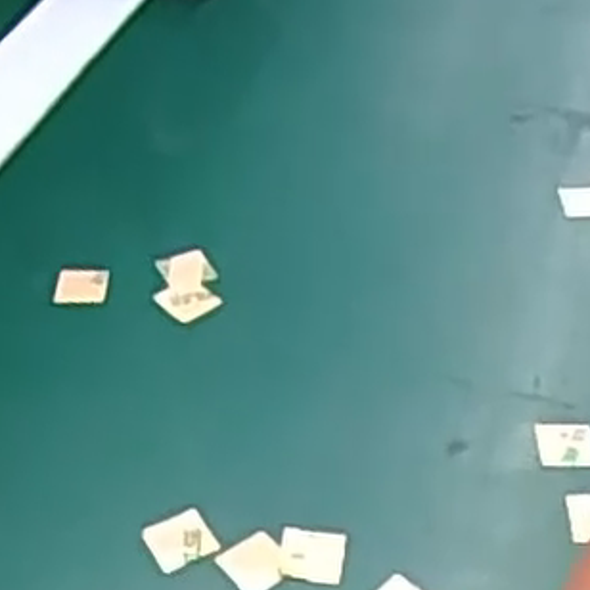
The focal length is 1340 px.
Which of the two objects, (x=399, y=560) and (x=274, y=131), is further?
(x=274, y=131)

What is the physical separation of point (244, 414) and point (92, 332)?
0.188 feet

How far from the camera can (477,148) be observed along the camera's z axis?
468mm

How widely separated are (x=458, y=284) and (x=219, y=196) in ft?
0.292

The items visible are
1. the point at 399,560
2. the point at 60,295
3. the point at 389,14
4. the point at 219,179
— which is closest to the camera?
the point at 399,560

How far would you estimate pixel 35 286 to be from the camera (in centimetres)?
41.0

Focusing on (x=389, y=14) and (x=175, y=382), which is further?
(x=389, y=14)

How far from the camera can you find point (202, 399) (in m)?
0.375

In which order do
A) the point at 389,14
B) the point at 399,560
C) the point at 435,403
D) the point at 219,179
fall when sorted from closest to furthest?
the point at 399,560, the point at 435,403, the point at 219,179, the point at 389,14

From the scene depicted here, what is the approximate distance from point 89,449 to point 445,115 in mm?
203

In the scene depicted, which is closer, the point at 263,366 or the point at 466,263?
the point at 263,366

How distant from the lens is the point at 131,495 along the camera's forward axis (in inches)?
13.38

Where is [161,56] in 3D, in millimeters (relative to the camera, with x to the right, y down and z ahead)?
(-51, -91, 510)

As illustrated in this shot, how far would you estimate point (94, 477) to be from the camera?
347 millimetres

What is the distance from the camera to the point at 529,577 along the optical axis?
0.321 meters

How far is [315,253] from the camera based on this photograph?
0.428 metres

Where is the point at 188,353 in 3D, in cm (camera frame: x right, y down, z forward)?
(-3.1, 1.7, 39.0)

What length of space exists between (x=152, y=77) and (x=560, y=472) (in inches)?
9.15

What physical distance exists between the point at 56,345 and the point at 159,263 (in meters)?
0.043

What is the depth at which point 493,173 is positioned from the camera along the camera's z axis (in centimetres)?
46.0

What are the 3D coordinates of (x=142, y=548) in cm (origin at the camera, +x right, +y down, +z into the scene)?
(-3.8, 6.3, 33.0)

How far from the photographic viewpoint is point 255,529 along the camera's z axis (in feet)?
1.087

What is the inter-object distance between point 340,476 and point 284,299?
0.075 meters
